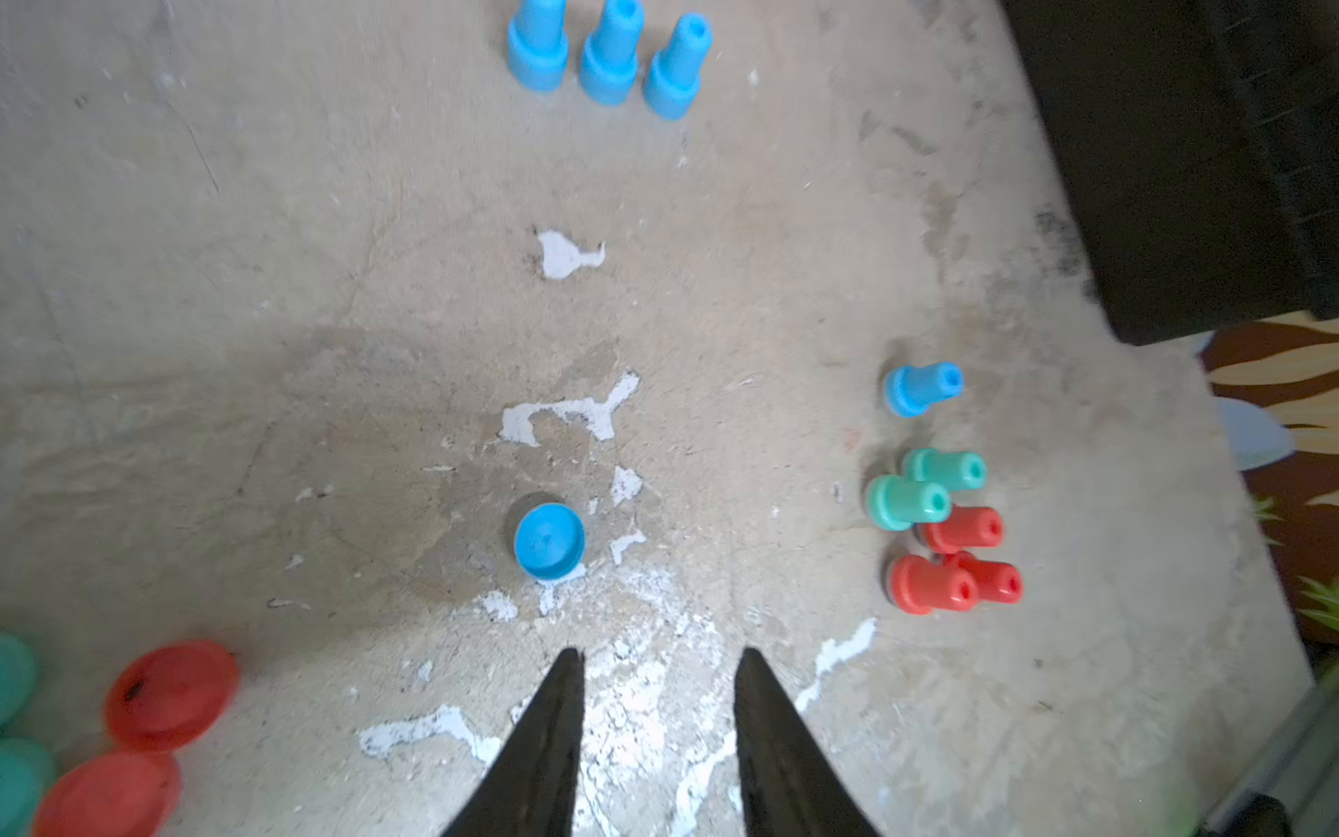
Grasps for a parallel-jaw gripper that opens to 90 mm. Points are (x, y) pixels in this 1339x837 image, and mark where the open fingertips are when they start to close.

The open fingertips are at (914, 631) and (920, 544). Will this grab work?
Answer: Yes

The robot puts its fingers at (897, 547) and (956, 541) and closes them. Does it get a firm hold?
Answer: No

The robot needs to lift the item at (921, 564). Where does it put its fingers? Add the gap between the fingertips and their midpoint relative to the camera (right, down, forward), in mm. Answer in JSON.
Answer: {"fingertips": [[893, 539], [928, 629]], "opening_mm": 44, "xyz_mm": [123, 80, 233]}

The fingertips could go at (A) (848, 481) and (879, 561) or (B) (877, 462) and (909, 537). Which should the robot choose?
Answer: B

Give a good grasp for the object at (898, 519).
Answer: [[868, 471], [907, 537]]

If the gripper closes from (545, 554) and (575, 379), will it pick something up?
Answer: No

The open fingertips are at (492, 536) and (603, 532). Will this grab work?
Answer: Yes

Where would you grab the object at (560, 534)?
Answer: [[531, 612], [567, 475]]

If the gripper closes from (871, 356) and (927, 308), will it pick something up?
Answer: No

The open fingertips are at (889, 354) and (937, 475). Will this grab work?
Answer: No

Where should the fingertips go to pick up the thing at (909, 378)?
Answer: [[880, 431], [925, 355]]

